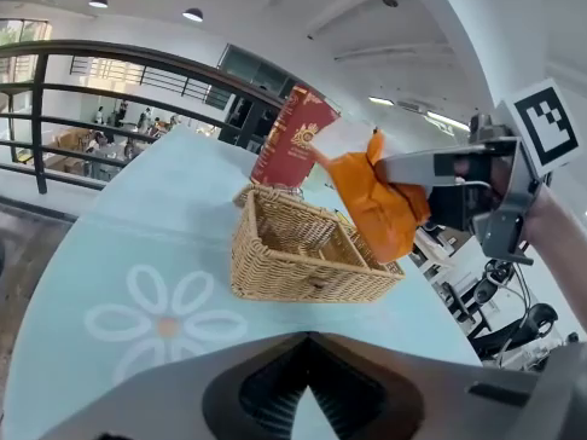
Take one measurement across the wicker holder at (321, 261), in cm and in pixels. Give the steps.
Physical size ~ 15.8 cm
Edge pixels: (313, 301), (323, 209)
Size in pixels = sqrt((323 - 313)**2 + (301 - 209)**2) = 93 px
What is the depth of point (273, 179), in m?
0.47
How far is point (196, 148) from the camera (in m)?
0.44
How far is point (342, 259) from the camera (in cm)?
30.9
